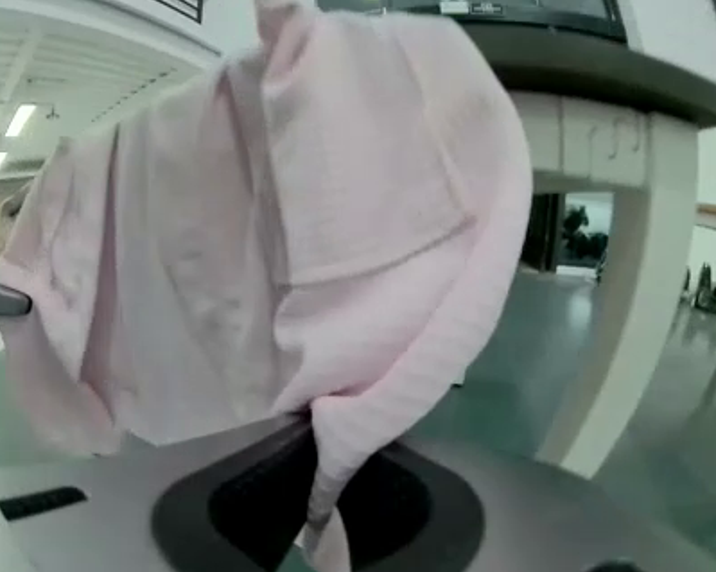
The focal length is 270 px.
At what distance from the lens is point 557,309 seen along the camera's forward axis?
1.734 meters

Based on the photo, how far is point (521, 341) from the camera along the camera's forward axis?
4.535 ft

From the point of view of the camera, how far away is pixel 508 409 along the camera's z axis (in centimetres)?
92.4

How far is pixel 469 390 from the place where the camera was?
1.053 m

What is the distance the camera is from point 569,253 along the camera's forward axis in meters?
2.597

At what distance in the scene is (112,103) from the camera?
2.726 metres

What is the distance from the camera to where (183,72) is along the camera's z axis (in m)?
2.228

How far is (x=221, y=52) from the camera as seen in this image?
7.735 ft

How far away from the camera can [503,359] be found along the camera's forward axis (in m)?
1.245
